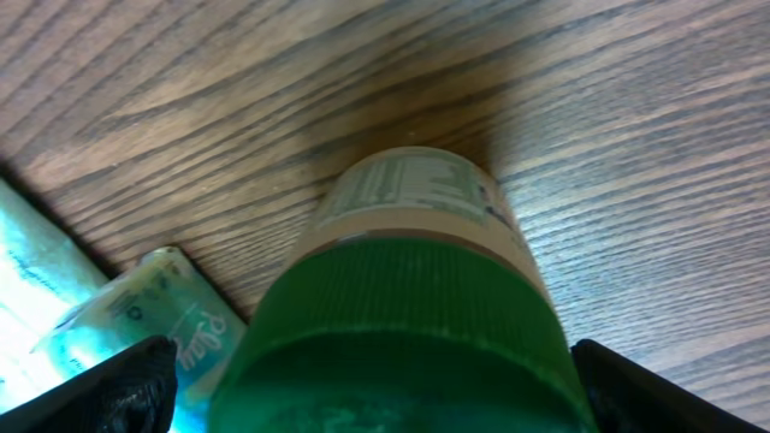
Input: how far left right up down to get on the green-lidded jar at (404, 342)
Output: 0.4cm right and 3.4cm up should do it.
